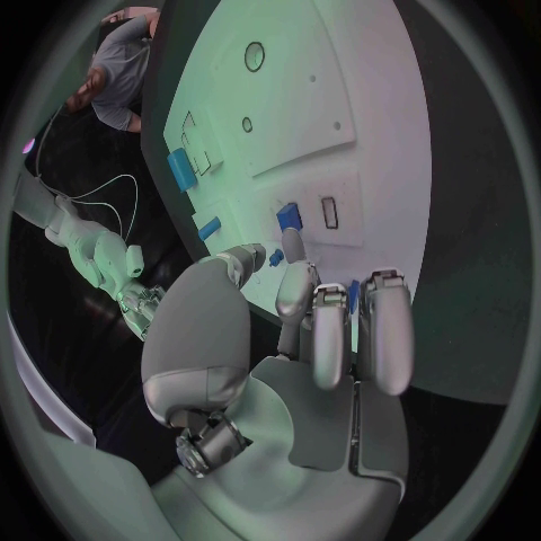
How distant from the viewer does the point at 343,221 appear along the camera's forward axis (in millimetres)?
116

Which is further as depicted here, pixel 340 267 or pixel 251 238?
pixel 251 238

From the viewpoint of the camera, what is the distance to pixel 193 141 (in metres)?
0.164

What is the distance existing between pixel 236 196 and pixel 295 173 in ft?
0.326

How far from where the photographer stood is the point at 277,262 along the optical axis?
0.196m

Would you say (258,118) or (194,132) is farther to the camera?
(194,132)

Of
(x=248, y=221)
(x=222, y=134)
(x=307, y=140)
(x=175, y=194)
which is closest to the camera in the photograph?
(x=307, y=140)

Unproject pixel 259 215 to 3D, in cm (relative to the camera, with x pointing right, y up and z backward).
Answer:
(-1.7, 5.5, -18.2)

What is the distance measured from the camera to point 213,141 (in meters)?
0.156

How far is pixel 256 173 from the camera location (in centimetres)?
14.3

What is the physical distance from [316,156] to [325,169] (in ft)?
0.039

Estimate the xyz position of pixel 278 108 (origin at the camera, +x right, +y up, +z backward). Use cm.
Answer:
(0.4, 10.3, -9.5)

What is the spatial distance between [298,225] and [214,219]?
15.0 cm

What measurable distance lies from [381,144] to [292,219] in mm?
87

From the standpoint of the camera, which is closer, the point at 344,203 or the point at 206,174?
the point at 344,203

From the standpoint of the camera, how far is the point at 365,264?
0.426ft

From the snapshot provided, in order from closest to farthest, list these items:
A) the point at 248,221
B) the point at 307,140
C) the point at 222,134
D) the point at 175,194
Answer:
the point at 307,140 < the point at 222,134 < the point at 248,221 < the point at 175,194

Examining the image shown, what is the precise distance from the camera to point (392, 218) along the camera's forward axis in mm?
93

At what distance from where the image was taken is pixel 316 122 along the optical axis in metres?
0.087

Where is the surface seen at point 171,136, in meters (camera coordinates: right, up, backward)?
(-0.194, 0.206, -0.210)

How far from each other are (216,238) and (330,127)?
237 mm

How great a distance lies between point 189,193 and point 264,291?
22.3cm

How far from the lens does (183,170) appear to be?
0.205 m
